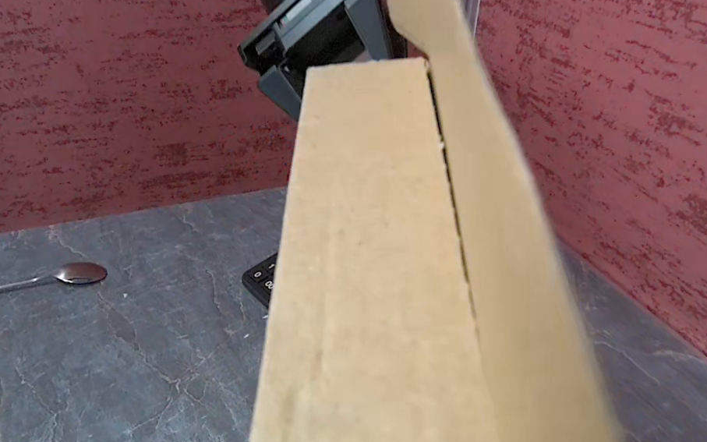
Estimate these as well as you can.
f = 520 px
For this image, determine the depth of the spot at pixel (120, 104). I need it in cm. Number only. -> 66.1
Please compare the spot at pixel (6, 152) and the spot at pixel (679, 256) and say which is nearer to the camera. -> spot at pixel (679, 256)
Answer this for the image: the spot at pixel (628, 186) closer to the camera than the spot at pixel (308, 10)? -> no
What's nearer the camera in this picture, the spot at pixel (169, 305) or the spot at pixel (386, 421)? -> spot at pixel (386, 421)
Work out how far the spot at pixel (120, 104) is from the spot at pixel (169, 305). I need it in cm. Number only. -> 27.3
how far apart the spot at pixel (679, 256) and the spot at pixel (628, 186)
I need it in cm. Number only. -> 8.8
